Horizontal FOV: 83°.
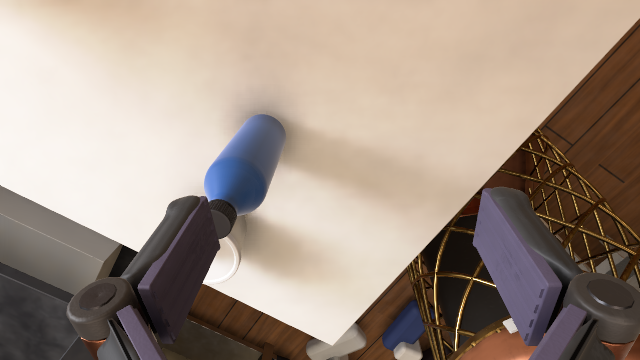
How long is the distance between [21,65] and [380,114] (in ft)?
1.494

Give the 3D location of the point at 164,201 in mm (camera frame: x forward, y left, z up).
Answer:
(535, 228, -31)

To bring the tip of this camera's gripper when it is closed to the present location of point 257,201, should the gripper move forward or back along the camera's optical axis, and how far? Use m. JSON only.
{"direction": "forward", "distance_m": 0.203}

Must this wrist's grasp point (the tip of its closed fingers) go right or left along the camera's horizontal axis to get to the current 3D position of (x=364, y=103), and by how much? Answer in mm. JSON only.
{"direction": "right", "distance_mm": 48}

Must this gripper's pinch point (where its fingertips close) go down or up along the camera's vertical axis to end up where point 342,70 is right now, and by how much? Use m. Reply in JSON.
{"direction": "up", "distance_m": 0.147}

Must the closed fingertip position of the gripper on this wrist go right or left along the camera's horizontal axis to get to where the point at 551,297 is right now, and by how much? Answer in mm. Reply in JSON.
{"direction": "right", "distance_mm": 48}

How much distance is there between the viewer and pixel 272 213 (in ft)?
1.758

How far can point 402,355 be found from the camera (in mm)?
1531

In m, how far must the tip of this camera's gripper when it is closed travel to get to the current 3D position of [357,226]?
0.410

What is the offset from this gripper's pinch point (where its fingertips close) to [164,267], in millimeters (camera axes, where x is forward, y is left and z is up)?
(-33, 52, -11)

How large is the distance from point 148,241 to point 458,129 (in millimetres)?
434

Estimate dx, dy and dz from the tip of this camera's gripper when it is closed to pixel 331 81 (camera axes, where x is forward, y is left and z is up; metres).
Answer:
(0.315, -0.006, 0.136)

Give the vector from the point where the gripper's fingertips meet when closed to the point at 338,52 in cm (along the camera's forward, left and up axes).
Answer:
(30.0, -1.4, 16.6)

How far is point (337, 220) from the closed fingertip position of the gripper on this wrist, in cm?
40.4

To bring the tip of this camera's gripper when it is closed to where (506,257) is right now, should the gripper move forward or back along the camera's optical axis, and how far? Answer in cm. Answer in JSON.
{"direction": "back", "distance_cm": 2.8}

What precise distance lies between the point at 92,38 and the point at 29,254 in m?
0.692

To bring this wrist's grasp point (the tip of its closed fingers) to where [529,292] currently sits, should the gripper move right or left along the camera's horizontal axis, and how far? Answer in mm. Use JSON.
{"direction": "right", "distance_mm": 46}

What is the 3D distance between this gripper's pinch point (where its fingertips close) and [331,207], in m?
0.393

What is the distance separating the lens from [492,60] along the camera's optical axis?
43.2 centimetres

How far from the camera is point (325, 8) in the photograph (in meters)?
0.416
